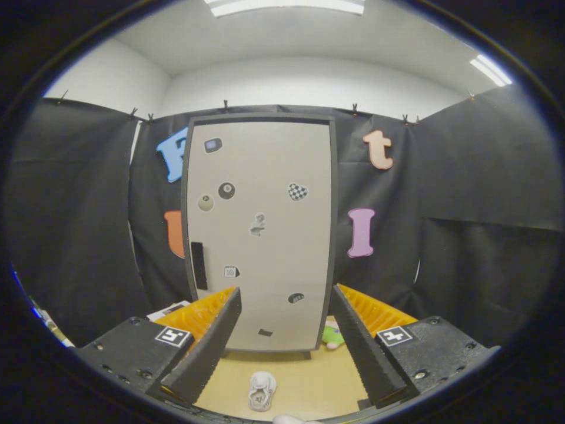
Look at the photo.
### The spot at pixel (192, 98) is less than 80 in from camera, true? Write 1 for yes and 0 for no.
1

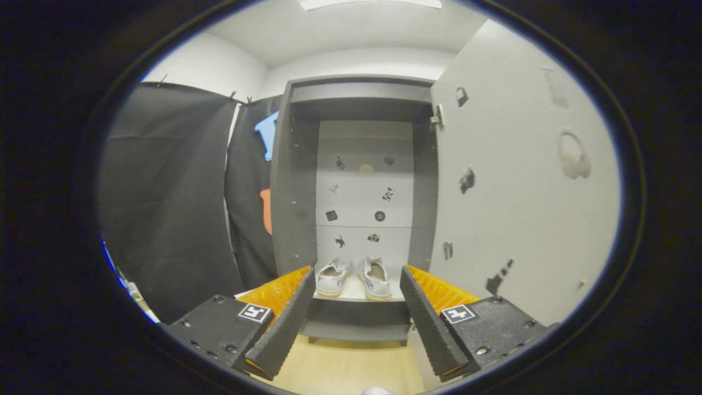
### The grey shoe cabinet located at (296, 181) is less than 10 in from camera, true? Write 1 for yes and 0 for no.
0

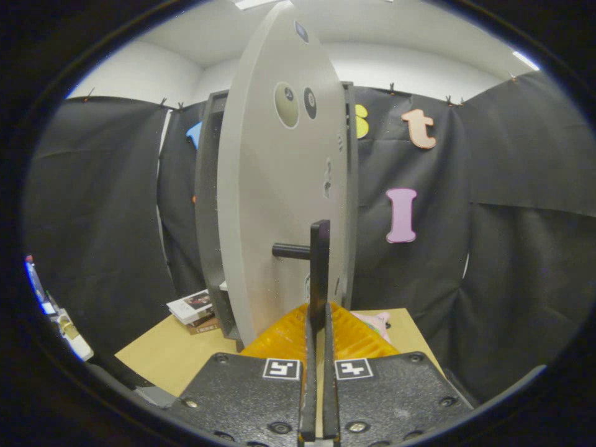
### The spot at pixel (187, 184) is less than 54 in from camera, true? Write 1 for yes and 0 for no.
1

